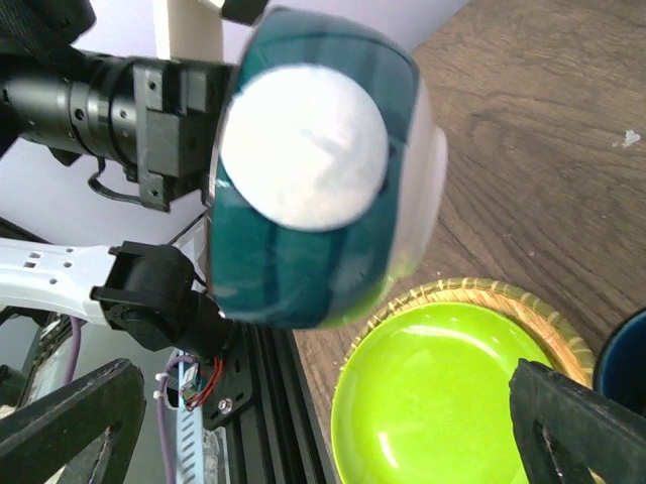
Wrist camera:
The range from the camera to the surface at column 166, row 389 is 18.3 inches.
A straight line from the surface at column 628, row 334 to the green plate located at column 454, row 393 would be 4.9 inches long.
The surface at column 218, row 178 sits 3.9 inches from the camera.
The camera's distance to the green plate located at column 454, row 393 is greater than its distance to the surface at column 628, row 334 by 3.9 inches.
